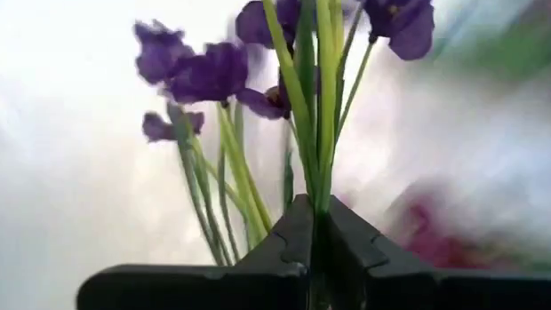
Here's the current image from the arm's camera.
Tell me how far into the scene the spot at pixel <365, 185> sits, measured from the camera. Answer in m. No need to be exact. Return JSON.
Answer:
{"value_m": 0.18}
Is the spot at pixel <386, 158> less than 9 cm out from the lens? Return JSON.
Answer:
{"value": false}
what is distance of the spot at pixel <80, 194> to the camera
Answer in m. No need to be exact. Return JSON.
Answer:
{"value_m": 0.19}
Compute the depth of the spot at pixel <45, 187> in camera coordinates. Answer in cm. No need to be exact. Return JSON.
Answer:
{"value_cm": 19}
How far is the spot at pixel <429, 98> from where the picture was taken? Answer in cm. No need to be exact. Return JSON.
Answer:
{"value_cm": 21}
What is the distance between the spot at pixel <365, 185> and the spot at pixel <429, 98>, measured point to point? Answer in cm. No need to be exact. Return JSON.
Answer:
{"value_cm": 9}
